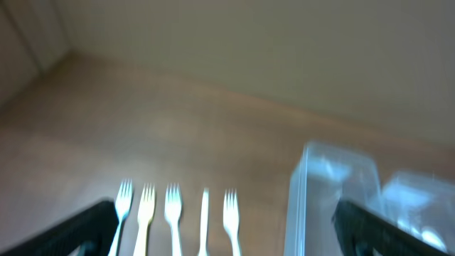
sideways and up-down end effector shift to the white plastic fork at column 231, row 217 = Right 1 cm; down 26 cm.
